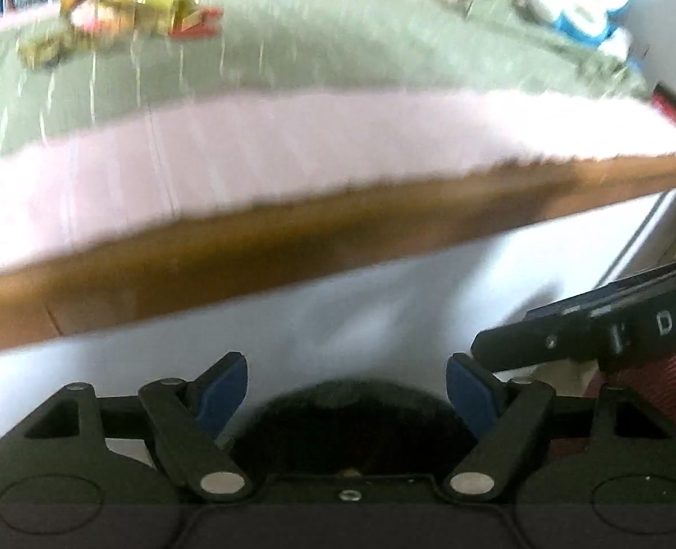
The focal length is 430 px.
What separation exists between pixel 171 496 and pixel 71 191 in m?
0.152

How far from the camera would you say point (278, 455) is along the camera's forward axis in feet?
1.167

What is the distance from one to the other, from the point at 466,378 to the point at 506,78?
1.068ft

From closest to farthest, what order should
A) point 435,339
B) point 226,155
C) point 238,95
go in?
point 226,155 → point 238,95 → point 435,339

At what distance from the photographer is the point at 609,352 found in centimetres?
12.3

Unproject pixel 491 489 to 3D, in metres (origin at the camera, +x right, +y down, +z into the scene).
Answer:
(0.024, 0.034, 0.058)

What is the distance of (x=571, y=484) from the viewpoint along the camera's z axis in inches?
2.13

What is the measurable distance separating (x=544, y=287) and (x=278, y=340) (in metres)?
0.377

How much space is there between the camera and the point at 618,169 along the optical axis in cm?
29.4

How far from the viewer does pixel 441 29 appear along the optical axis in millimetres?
426

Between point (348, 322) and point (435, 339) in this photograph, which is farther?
point (435, 339)

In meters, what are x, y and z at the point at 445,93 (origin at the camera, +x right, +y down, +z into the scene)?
(0.077, -0.129, 0.280)

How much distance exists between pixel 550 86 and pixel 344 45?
210mm

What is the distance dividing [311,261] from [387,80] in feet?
0.488

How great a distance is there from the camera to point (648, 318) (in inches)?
4.34

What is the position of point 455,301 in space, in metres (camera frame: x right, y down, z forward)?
(0.113, 0.027, 0.401)

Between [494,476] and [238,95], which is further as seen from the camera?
[238,95]

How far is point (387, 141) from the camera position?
8.67 inches

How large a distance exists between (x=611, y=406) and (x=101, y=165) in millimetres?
208

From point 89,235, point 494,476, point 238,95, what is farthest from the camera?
point 238,95

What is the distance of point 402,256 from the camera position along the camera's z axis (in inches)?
10.33

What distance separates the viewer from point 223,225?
168 mm

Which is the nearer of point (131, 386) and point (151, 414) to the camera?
point (151, 414)
